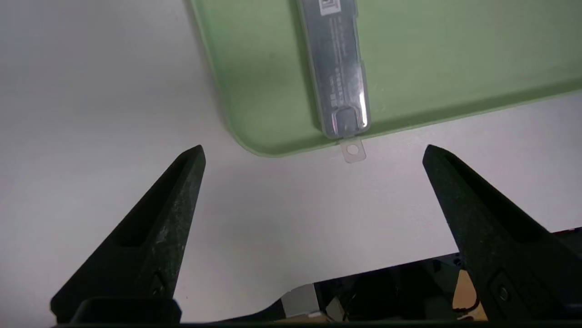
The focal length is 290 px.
Are the camera and the point at (438, 169) separated by more than 5 centimeters?
Answer:
Yep
Depth of the point at (283, 64) from the viewer (centimetres)?
Answer:
20.9
Between the point at (423, 256) and the point at (481, 226), which is nearer the lens?
Answer:
point at (481, 226)
distance from camera to the point at (526, 38) (centimetres)?
Answer:
21.1
The point at (283, 64) from the point at (526, 38), distance (centimetres)?
Answer:
17.7
depth of the point at (120, 260)
Report lengths in centimetres.
Answer:
7.0
